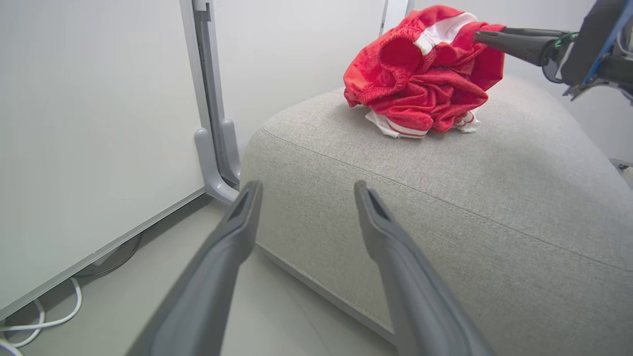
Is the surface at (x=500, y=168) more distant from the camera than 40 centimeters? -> No.
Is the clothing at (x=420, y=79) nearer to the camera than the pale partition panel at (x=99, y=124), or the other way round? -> clothing
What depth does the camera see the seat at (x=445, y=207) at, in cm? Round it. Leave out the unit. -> 26
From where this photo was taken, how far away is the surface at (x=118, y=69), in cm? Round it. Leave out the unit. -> 40
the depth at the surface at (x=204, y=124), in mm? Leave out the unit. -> 595
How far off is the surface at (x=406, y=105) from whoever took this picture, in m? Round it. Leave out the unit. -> 0.30
